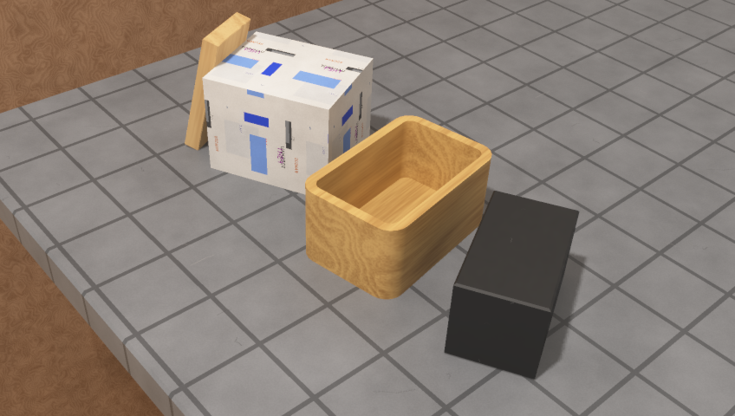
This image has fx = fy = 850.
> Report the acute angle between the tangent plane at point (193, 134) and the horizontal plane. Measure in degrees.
90
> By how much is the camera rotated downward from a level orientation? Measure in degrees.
38
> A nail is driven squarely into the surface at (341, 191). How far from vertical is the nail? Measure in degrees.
90
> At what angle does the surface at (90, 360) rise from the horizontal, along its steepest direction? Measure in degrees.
90
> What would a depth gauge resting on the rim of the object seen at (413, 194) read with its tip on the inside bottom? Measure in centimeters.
4.8
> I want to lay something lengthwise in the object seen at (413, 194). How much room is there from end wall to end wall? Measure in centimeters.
10.0
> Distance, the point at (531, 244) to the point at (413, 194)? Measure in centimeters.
13.2
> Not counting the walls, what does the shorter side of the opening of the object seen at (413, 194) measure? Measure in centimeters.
6.1
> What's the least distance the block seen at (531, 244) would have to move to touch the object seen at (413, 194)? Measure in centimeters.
1.9
